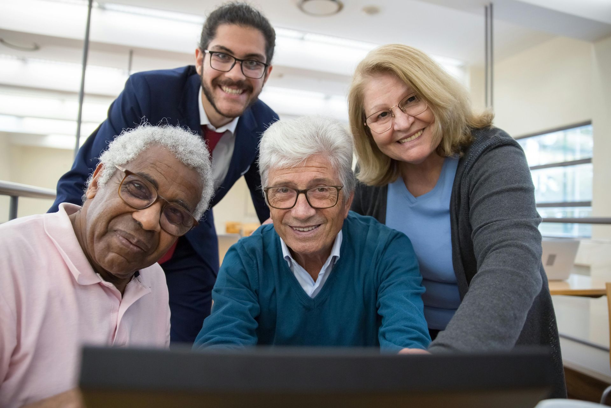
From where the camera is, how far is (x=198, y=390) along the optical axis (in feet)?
1.02

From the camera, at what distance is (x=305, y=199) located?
1188 millimetres

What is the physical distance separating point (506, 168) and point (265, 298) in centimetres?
77

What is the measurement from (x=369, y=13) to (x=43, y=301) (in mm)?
5350

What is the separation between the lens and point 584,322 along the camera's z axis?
4.01m

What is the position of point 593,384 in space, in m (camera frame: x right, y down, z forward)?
(2.38, 1.49, 3.39)

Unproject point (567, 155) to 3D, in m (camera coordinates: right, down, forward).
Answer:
(3.85, -0.71, 6.04)

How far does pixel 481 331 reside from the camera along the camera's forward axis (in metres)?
0.73

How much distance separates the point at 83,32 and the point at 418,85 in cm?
555

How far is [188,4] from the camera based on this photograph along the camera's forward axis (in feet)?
16.9

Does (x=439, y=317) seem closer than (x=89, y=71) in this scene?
Yes

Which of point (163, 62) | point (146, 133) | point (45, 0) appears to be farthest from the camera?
point (163, 62)

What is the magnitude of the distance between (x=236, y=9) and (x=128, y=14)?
4.65m

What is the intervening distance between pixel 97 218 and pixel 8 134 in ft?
22.5

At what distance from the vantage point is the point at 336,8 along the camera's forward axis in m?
5.08

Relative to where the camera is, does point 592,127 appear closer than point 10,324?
No

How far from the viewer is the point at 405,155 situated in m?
1.37

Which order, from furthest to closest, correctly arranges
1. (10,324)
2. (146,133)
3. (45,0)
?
(45,0)
(146,133)
(10,324)

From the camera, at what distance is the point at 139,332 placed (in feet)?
3.42

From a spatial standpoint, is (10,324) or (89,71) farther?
(89,71)

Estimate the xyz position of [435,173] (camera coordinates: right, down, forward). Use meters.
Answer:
(0.45, -0.11, 1.43)

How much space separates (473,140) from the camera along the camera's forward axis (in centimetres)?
132

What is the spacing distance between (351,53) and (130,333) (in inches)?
237
